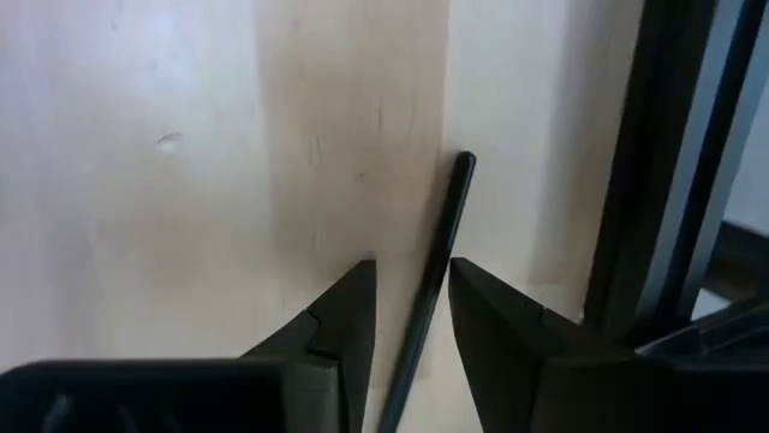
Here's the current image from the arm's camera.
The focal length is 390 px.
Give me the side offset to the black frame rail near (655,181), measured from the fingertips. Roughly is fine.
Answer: 6 cm to the right
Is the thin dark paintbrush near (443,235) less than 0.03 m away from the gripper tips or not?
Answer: yes
